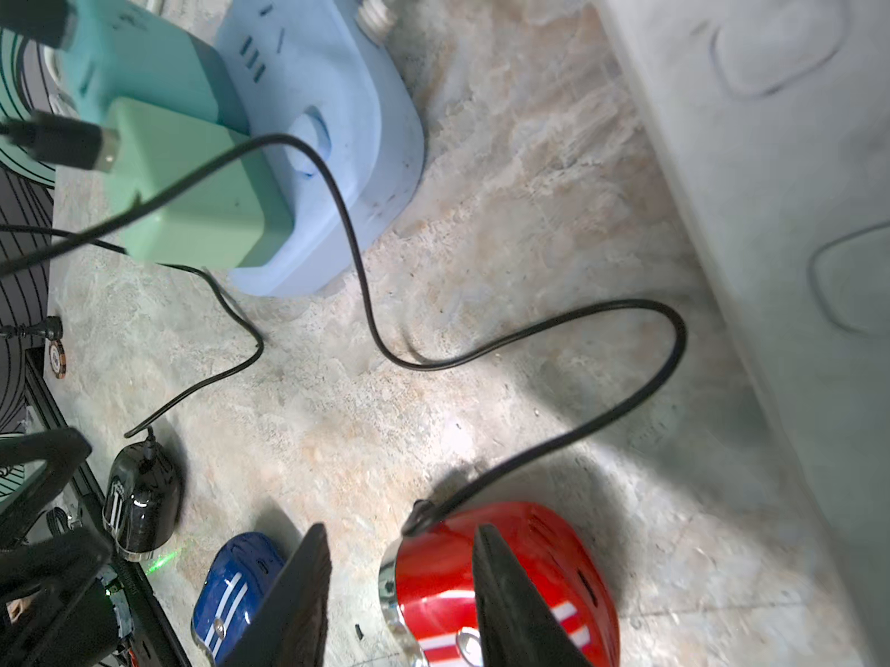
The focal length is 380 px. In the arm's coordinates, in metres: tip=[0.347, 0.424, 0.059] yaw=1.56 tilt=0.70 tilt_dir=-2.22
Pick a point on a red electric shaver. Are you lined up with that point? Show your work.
Red electric shaver: pixel (535, 558)
Going straight down, the gripper lands at: (468, 477)
Offset right in the picture: about 0.028 m
Offset up in the picture: about -0.006 m
Picture right, in the arm's axes = (cos(yaw), sin(yaw)) = (cos(1.56), sin(1.56)) = (0.011, 1.000)
Picture up, in the arm's axes = (-sin(yaw), cos(yaw)) = (-1.000, 0.011)
Move = offset right * picture right + offset up * picture up = 0.028 * (0.011, 1.000) + (-0.006) * (-1.000, 0.011) = (0.006, 0.028) m
Goal = tip + move = (0.347, 0.424) + (0.006, 0.028) = (0.353, 0.452) m
Length of the move = sqrt(0.006^2 + 0.028^2) = 0.029 m
Lined up (within 0.02 m)? 0.029 >= 0.02, so no
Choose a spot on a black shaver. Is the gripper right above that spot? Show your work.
Black shaver: pixel (144, 500)
Going straight down, the gripper lands at: (468, 477)
Offset right in the picture: about -0.222 m
Offset up in the picture: about -0.067 m
Picture right, in the arm's axes = (cos(yaw), sin(yaw)) = (cos(1.56), sin(1.56)) = (0.011, 1.000)
Picture up, in the arm's axes = (-sin(yaw), cos(yaw)) = (-1.000, 0.011)
Move = offset right * picture right + offset up * picture up = -0.222 * (0.011, 1.000) + (-0.067) * (-1.000, 0.011) = (0.065, -0.223) m
Goal = tip + move = (0.347, 0.424) + (0.065, -0.223) = (0.412, 0.201) m
Length of the move = sqrt(0.065^2 + (-0.223)^2) = 0.232 m
Lined up (within 0.02 m)? 0.232 >= 0.02, so no
